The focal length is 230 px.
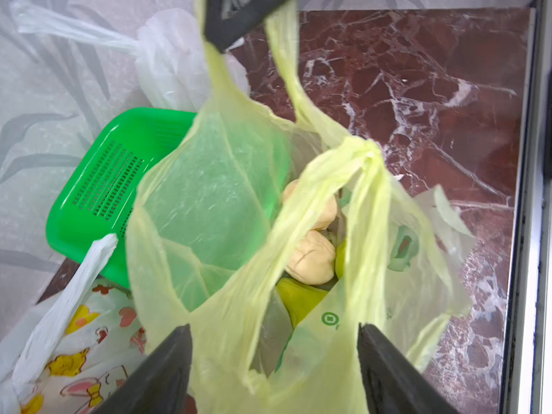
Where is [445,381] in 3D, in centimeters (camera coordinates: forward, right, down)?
(26.8, 19.5, 18.8)

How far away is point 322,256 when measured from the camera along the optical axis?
0.975ft

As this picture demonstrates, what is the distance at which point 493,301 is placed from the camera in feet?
0.935

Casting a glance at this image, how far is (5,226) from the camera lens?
0.406m

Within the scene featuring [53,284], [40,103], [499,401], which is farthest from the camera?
[53,284]

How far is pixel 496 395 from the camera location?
0.254m

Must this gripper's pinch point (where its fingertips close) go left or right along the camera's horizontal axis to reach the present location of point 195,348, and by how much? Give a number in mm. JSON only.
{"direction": "left", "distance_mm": 41}

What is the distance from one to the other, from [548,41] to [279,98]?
0.471 meters

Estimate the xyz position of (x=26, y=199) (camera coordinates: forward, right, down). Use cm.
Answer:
(42.1, -45.5, -1.3)

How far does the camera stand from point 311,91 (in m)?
0.486

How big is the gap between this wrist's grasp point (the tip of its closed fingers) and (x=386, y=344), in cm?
4.1

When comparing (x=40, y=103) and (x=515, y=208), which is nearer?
(x=515, y=208)

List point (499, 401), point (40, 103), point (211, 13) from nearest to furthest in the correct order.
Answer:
point (211, 13) → point (499, 401) → point (40, 103)

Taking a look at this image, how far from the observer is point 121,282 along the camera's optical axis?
305mm

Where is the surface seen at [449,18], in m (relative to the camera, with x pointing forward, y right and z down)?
(0.474, 0.355, -0.363)

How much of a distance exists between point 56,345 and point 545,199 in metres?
0.618

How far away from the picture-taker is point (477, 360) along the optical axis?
269 millimetres

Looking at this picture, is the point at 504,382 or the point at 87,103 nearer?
the point at 504,382

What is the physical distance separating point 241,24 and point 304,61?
0.449m

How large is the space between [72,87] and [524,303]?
771 millimetres

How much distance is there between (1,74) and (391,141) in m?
0.635

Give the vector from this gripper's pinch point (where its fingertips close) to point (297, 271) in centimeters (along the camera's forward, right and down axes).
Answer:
(19.8, 2.7, 2.6)

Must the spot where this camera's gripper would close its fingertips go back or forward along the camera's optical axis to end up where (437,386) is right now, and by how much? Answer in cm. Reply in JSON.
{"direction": "forward", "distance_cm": 17.2}

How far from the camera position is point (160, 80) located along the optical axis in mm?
384

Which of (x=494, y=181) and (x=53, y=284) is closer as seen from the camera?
(x=494, y=181)

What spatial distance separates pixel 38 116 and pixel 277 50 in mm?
498

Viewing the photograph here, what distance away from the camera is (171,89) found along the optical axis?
398mm
